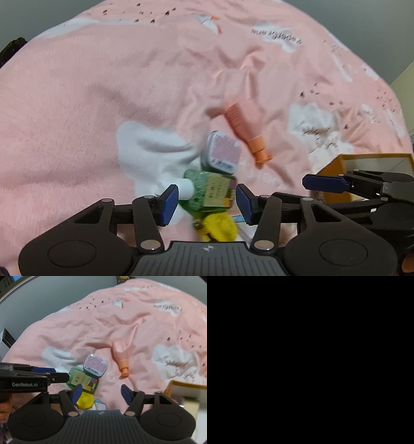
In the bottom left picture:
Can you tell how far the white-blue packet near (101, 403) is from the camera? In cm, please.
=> 24.0 centimeters
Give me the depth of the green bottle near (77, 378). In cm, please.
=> 23.6 centimeters
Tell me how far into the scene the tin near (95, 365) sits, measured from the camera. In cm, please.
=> 25.4 centimeters
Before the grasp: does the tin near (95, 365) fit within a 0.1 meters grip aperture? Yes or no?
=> Yes
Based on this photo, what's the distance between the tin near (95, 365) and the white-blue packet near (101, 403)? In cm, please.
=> 10.2 centimeters
